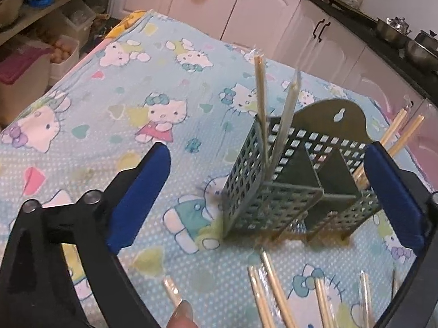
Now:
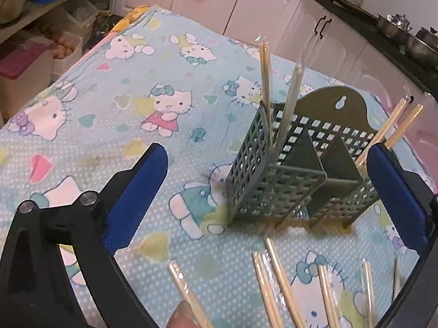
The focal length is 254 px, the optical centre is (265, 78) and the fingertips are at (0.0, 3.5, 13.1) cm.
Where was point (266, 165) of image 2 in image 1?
[261, 183]
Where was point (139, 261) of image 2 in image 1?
[133, 276]
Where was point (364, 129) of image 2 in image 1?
[363, 141]
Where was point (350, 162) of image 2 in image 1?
[348, 175]
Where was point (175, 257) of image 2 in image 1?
[170, 272]
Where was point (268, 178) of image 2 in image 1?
[263, 195]
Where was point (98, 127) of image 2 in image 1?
[91, 139]
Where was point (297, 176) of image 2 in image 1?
[293, 192]
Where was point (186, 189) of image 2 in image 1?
[180, 203]
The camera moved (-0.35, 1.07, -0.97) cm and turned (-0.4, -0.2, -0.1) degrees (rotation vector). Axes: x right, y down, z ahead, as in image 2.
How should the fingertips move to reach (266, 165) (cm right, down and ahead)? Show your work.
Match in image 1: (261, 183)
Lens distortion: too large to triangulate
Depth by eye ≈ 19.9 cm
Right of the camera ≈ 0.1 cm
Down from the camera ≈ 7.1 cm
Offset = (right, down, depth) - fingertips = (0.1, 7.1, 19.9) - (0.0, 3.5, 13.1) = (0.1, 3.6, 6.8) cm
Between the fingers? no
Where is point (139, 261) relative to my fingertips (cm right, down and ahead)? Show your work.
Match in image 1: (133, 276)
Lens distortion: too large to triangulate
Depth by eye ≈ 16.0 cm
Right of the camera ≈ -11.2 cm
Down from the camera ≈ 16.2 cm
Offset = (right, down, depth) - fingertips = (-11.2, 16.2, 16.0) - (0.0, 3.5, 13.1) = (-11.2, 12.7, 2.9) cm
Between the fingers? no
